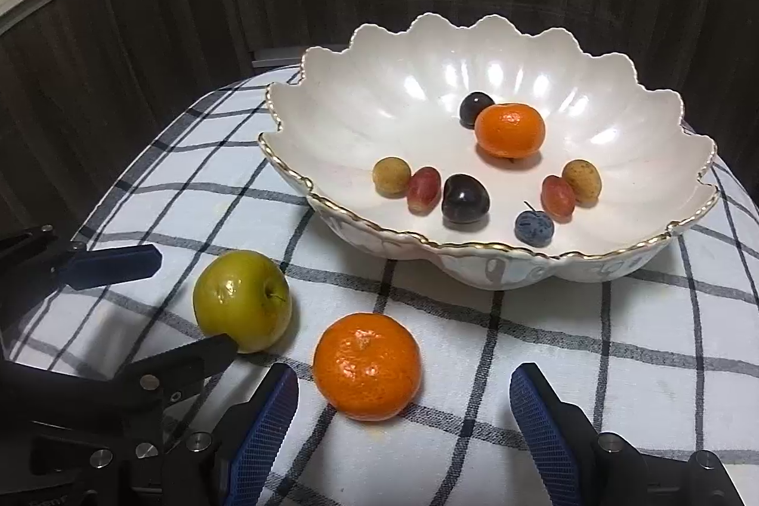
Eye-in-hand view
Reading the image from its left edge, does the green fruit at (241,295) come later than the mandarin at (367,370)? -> no
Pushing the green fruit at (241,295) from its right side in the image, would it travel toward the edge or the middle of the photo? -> the edge
